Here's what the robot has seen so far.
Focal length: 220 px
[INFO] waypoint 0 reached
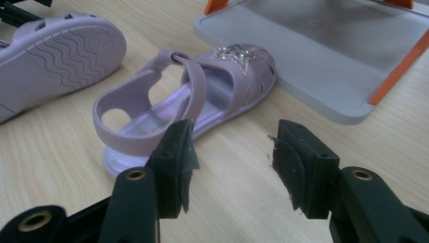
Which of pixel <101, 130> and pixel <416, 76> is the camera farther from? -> pixel <416, 76>
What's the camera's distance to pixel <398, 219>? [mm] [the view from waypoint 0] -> 51
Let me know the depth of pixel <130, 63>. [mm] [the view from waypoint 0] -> 262
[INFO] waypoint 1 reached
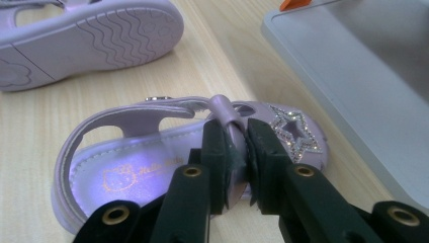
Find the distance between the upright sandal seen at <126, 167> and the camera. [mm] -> 137
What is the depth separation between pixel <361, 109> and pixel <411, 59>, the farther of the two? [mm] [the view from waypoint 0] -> 33
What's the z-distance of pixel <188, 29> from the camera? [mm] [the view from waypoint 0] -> 307
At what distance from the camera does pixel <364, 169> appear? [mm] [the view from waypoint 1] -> 177
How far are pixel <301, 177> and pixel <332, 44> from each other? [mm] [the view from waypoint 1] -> 222
